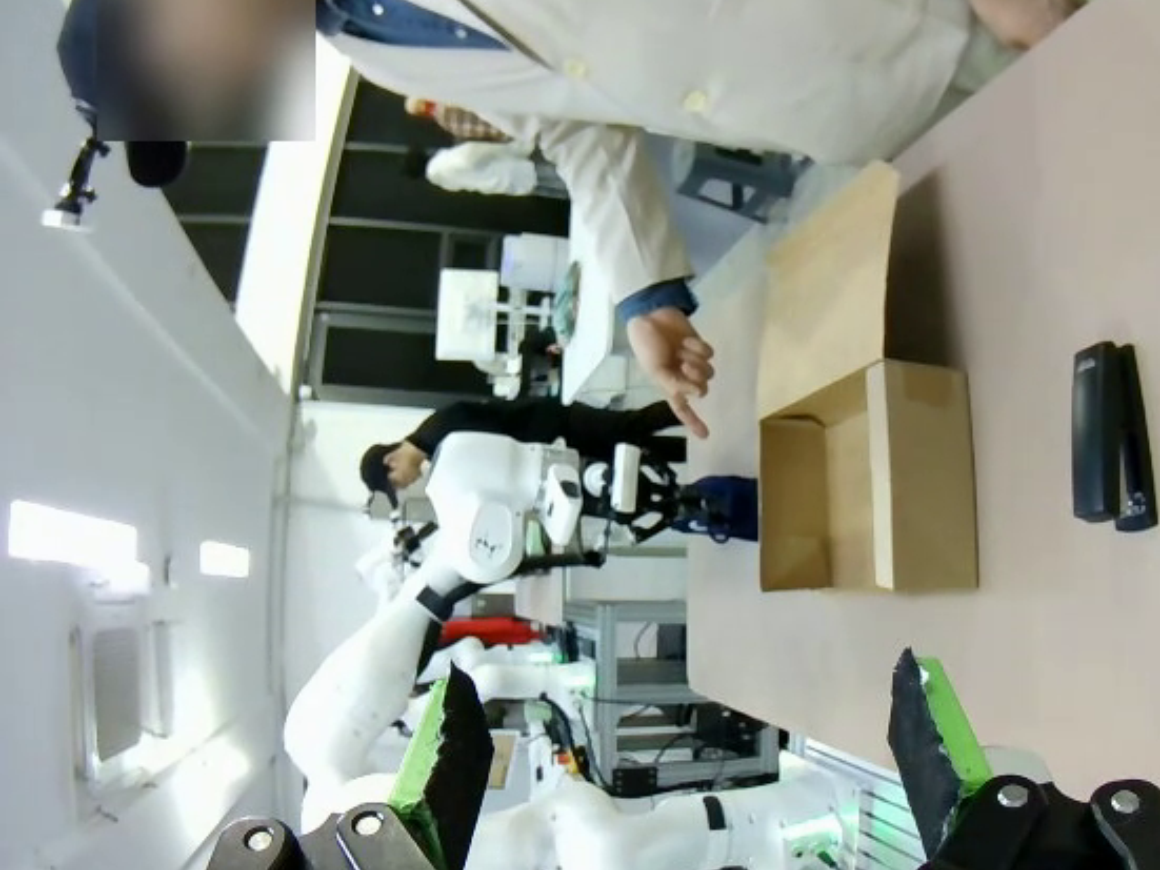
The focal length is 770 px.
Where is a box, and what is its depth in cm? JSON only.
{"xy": [872, 405], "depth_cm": 59.0}
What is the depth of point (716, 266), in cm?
370.0
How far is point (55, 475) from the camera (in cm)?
198.7
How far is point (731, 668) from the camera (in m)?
1.052
